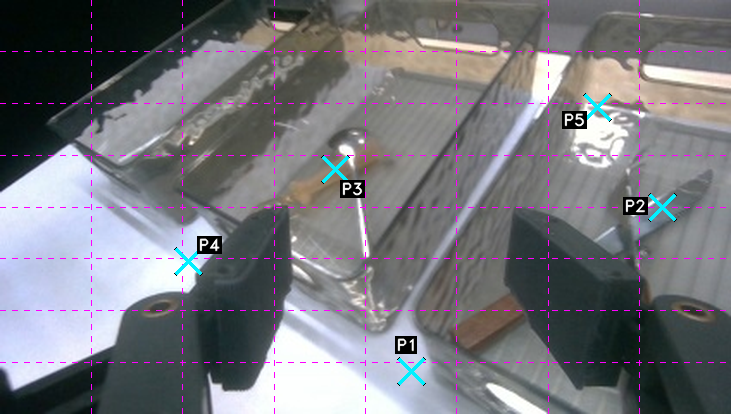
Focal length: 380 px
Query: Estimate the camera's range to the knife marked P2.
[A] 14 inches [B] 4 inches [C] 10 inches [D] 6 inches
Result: [C] 10 inches
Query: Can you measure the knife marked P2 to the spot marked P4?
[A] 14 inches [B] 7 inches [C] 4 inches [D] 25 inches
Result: [A] 14 inches
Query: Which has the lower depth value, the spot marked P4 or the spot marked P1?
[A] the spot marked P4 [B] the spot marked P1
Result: [B] the spot marked P1
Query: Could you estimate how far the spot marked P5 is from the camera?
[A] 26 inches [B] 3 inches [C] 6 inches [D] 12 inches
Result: [D] 12 inches
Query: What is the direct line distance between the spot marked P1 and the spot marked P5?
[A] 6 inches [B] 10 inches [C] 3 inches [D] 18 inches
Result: [B] 10 inches
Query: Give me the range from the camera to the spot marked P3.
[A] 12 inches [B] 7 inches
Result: [A] 12 inches
